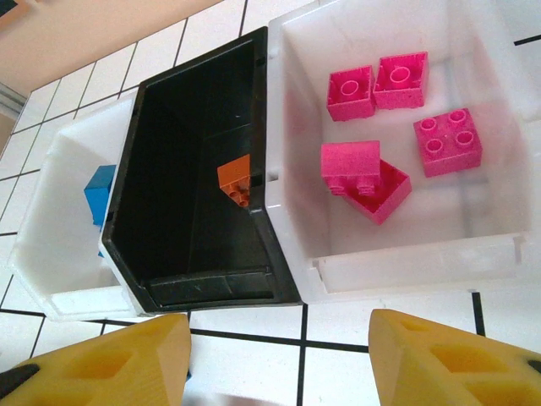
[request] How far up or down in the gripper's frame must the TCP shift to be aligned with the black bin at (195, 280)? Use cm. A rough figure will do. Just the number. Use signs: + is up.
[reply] -7
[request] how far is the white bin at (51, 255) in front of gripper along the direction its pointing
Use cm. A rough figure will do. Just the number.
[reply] 18
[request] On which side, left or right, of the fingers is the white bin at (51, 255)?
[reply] left
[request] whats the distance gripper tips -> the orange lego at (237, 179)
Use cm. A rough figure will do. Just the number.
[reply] 16
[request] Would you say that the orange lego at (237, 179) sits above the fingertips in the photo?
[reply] yes
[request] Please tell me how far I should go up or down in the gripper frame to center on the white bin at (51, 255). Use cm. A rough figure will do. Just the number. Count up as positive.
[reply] -10
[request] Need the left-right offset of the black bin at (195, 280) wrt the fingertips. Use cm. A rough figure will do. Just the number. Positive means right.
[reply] -5
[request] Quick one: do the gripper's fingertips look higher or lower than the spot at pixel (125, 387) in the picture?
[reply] higher
